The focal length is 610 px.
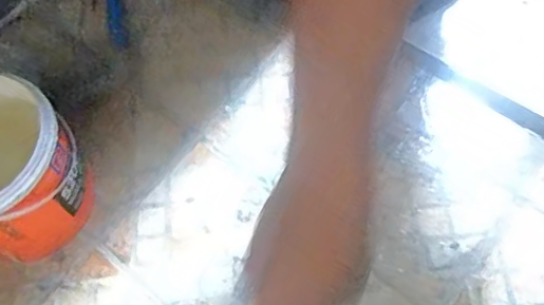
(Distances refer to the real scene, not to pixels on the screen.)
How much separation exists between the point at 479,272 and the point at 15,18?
82.7 cm

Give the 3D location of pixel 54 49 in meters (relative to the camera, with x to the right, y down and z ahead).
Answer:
(-0.352, -0.168, 0.979)

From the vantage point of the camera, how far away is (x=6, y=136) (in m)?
0.843

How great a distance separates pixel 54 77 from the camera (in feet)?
3.126

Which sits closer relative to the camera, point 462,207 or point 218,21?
point 462,207

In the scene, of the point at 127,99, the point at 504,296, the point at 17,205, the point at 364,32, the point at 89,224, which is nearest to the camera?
the point at 364,32

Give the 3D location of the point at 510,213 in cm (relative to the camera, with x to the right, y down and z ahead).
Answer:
(31.6, 8.0, 81.0)

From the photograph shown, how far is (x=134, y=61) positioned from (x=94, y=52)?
2.66 inches

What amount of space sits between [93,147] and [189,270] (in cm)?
23.8

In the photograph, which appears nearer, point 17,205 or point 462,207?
point 17,205

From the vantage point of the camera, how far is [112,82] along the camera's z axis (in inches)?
37.54

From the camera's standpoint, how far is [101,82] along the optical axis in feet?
3.129

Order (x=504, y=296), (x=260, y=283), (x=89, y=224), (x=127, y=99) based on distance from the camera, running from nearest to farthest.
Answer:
(x=260, y=283), (x=504, y=296), (x=89, y=224), (x=127, y=99)

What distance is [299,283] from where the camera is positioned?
37.7 cm

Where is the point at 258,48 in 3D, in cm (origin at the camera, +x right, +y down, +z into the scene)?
(-2.2, -16.5, 94.7)

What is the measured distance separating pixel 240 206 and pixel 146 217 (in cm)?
12.9

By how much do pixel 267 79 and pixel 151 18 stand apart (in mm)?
239

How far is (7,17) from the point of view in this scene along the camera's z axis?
3.353 feet

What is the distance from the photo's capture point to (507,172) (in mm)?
837

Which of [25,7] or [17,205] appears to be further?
[25,7]

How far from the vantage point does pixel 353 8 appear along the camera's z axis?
0.346 metres

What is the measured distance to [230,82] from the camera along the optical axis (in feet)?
3.062

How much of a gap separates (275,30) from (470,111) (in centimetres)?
32.3
